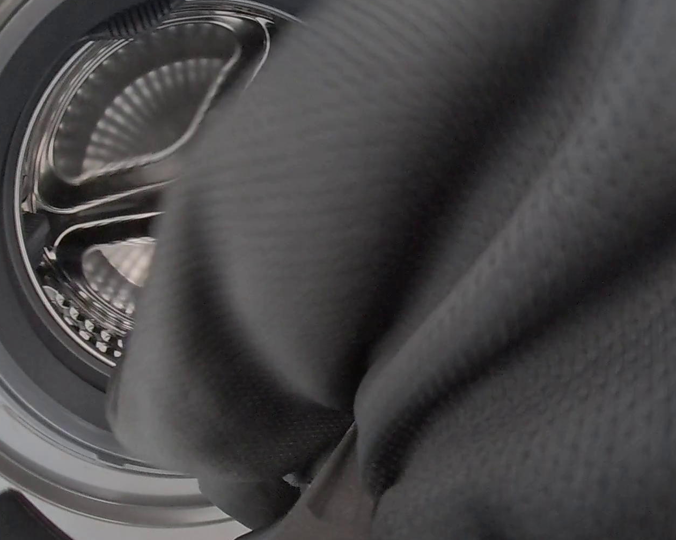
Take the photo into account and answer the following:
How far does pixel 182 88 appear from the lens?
0.316 metres

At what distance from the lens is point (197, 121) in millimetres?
331

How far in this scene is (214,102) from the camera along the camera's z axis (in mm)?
336

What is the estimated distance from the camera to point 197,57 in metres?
0.310

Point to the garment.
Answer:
(537,235)

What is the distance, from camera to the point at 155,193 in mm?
339

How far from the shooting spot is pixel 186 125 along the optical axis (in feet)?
1.078
